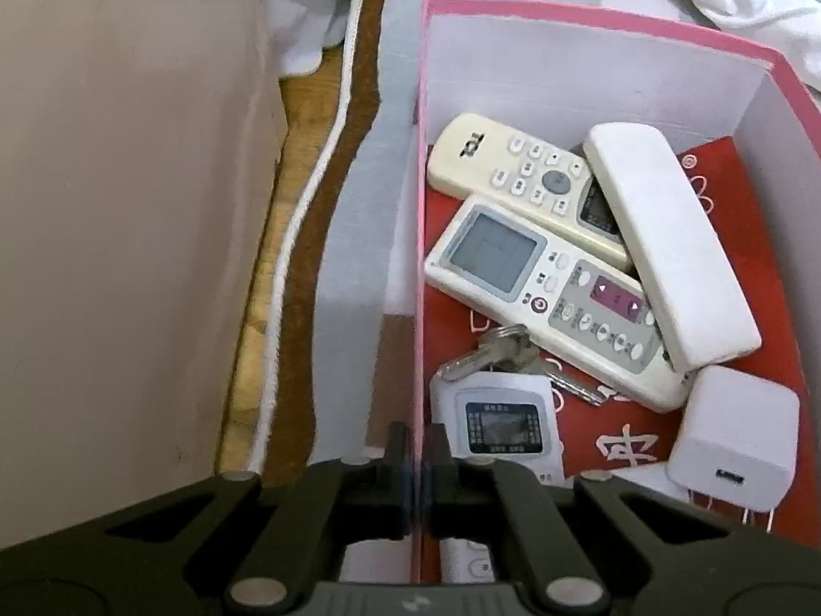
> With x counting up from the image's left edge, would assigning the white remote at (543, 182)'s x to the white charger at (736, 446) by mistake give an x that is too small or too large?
Too small.
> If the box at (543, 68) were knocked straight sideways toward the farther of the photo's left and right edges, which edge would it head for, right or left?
Left.
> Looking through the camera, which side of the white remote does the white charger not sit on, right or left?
Left.
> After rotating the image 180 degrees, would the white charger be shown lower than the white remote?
No.
